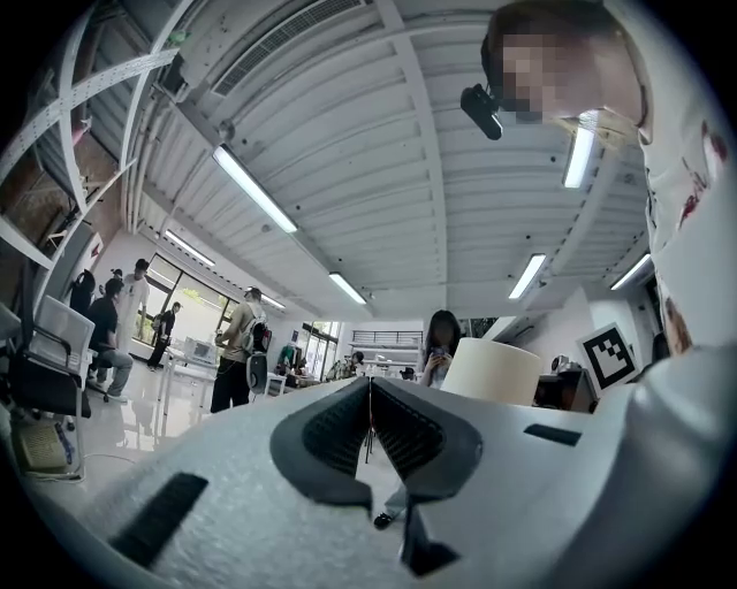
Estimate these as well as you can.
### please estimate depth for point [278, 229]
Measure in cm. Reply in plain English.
The camera is separated from point [278, 229] by 249.5 cm.

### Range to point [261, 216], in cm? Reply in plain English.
Seen from the camera, point [261, 216] lies at a depth of 225.6 cm.

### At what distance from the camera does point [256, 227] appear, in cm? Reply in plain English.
The distance between the lens and point [256, 227] is 245.7 cm.

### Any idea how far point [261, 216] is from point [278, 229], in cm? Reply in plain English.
The vector from point [261, 216] to point [278, 229] has a length of 32.1 cm.

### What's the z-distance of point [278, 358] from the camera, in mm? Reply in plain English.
Relative to the camera, point [278, 358] sits at a depth of 5843 mm.

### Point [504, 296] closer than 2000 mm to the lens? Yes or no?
no

